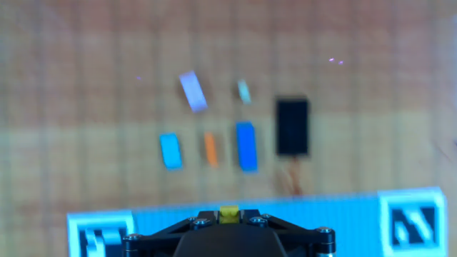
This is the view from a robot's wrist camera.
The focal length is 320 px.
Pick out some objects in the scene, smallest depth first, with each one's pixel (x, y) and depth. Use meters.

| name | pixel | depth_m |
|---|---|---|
| light blue block | [244, 93] | 0.322 |
| purple block | [191, 87] | 0.323 |
| blue block | [247, 153] | 0.323 |
| orange block | [211, 155] | 0.326 |
| black rectangular object | [292, 114] | 0.327 |
| blue block | [169, 143] | 0.328 |
| blue board | [360, 223] | 0.330 |

